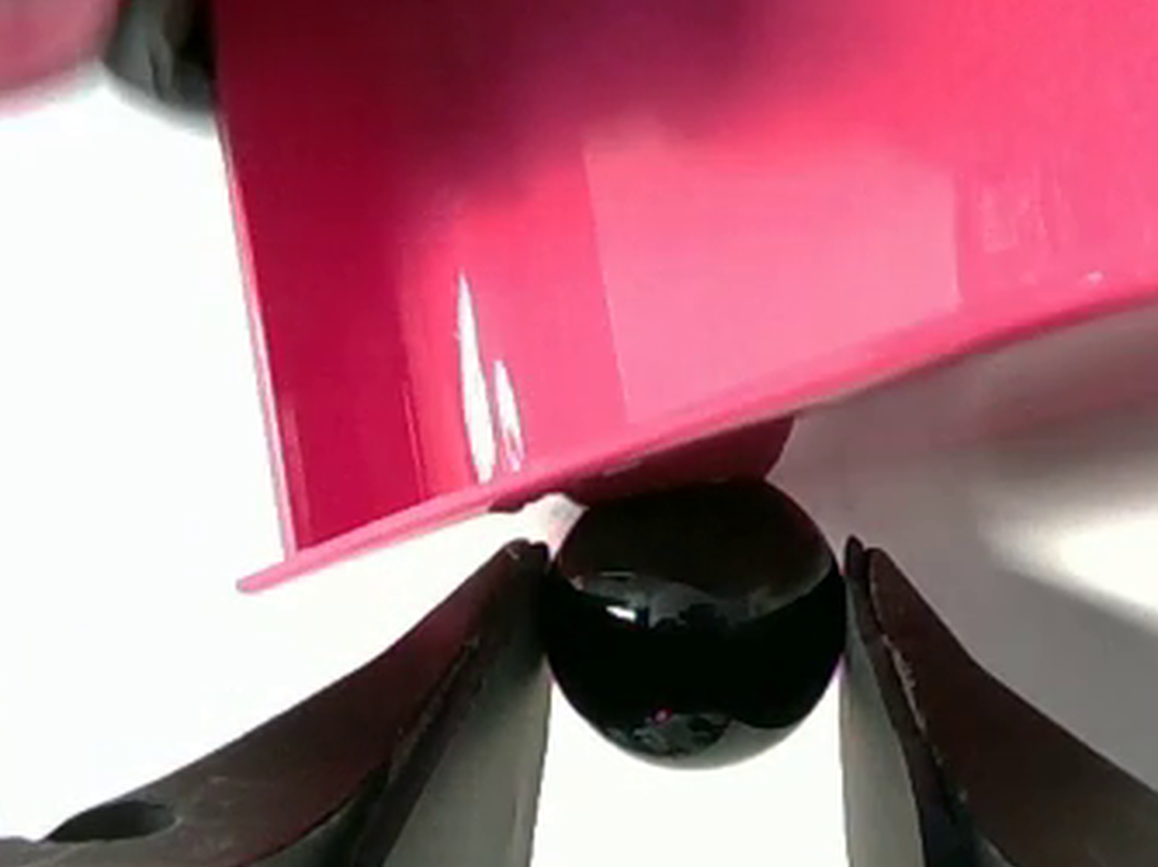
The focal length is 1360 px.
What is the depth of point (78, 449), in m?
0.524
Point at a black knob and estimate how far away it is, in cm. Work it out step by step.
Pixel: (691, 601)
Edge pixels: (693, 487), (693, 764)
Apparent size = 764 - 487 = 277 px
Real size ≈ 2.7 cm
Depth = focal length × real size / apparent size = 1360 × 2.7 / 277 = 13.3 cm
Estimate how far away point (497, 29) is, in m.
0.203
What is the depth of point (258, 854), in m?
0.067
